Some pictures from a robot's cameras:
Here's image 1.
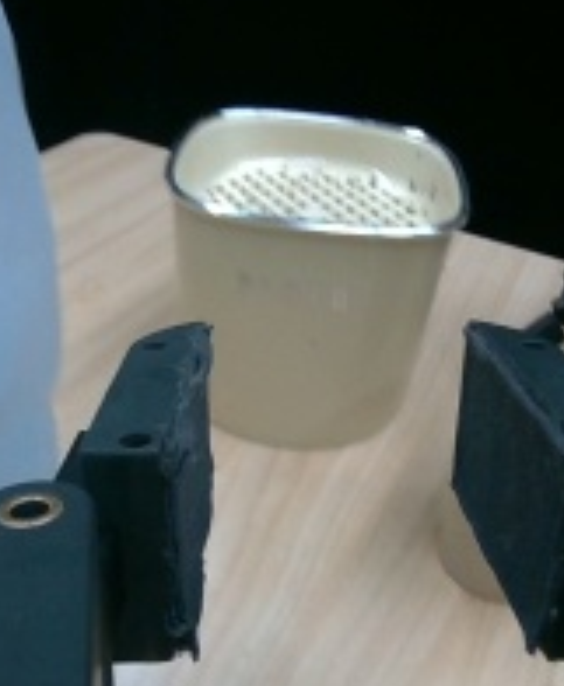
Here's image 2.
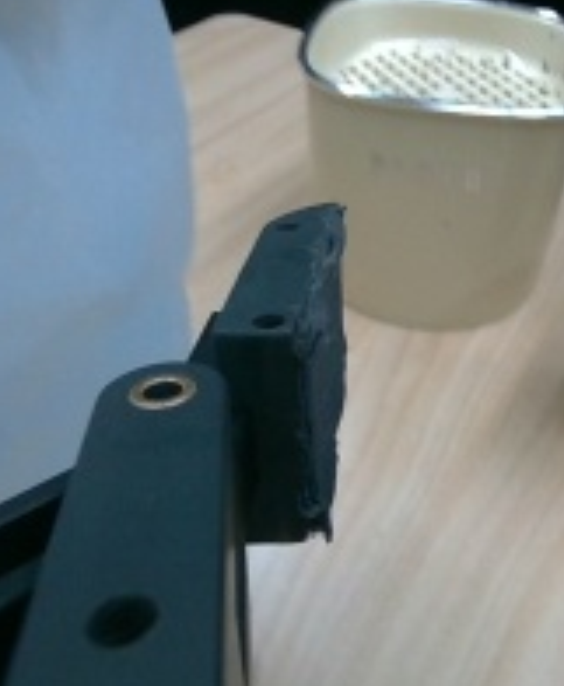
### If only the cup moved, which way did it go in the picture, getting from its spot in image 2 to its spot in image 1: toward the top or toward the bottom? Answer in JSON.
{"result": "toward the bottom"}

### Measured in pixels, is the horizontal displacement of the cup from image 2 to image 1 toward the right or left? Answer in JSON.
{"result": "left"}

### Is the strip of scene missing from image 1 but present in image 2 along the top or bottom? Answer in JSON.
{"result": "bottom"}

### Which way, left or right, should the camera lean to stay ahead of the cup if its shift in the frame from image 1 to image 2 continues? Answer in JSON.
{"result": "right"}

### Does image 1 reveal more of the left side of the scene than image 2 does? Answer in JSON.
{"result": "no"}

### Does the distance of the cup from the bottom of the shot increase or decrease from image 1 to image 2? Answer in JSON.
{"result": "increase"}

